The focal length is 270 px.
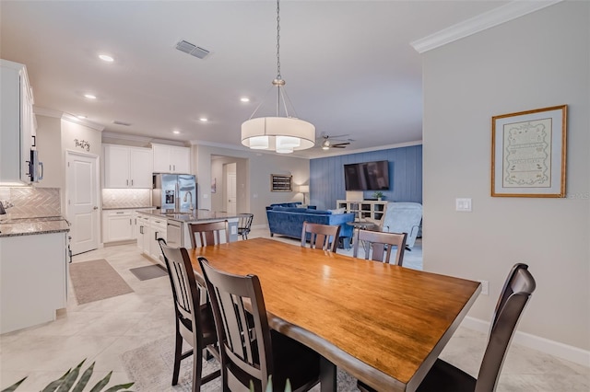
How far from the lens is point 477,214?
2404mm

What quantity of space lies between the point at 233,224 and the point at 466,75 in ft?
11.0

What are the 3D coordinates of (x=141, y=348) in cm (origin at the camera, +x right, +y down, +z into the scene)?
(-126, 125, 223)

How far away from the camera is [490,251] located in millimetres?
2340

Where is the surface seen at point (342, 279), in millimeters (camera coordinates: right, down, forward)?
(282, 495, 1616)

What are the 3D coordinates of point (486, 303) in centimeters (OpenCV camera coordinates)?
(167, 94, 238)

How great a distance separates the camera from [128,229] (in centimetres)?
629

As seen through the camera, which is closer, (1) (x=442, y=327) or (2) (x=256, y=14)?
(1) (x=442, y=327)

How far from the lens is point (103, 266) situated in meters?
4.53

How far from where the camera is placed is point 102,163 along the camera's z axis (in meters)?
6.00

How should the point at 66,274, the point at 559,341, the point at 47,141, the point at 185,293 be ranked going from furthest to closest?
the point at 47,141 > the point at 66,274 > the point at 559,341 > the point at 185,293

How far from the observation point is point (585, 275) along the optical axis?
1.97m

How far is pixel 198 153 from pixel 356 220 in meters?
4.61

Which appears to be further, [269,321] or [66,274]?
[66,274]

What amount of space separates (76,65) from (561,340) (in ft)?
17.4

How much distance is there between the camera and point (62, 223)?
10.5ft

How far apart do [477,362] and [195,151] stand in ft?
23.4

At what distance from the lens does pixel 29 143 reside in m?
3.11

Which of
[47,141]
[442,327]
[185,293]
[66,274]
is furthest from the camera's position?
[47,141]

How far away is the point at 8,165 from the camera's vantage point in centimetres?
254

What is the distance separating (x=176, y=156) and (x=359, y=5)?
6210 millimetres

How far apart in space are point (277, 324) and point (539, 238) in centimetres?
223
